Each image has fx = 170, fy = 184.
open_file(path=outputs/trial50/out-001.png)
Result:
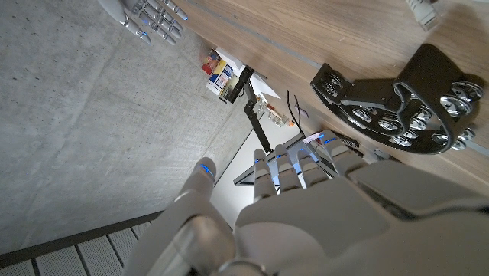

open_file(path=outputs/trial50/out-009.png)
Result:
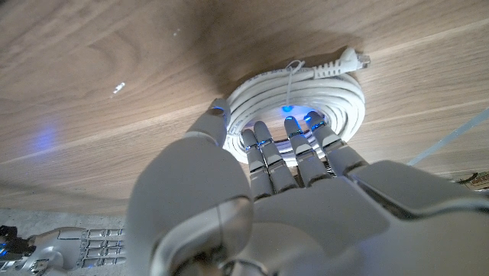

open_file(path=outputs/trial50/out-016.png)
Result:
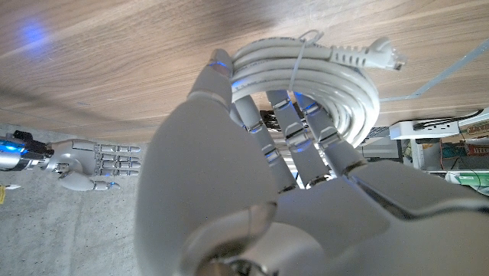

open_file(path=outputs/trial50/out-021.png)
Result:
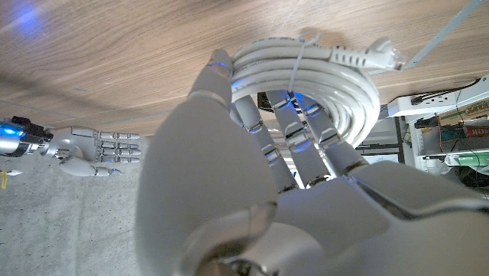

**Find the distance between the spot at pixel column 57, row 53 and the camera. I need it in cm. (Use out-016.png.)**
Depth: 24.7 centimeters.

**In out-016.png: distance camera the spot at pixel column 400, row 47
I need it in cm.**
23.2 centimeters, roughly.

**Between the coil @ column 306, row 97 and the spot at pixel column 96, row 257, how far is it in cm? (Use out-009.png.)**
~58.7 centimeters

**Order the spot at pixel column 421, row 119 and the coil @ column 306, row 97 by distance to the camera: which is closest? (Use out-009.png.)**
The coil @ column 306, row 97, I think.

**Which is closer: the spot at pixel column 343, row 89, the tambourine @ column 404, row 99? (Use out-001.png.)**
The tambourine @ column 404, row 99, it seems.

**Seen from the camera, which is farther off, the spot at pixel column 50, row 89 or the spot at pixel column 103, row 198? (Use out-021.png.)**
The spot at pixel column 103, row 198 is deeper.

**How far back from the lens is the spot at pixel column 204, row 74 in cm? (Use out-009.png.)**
Estimated at 14.1 centimeters.

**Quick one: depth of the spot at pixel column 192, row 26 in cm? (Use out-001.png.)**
Estimated at 81.6 centimeters.

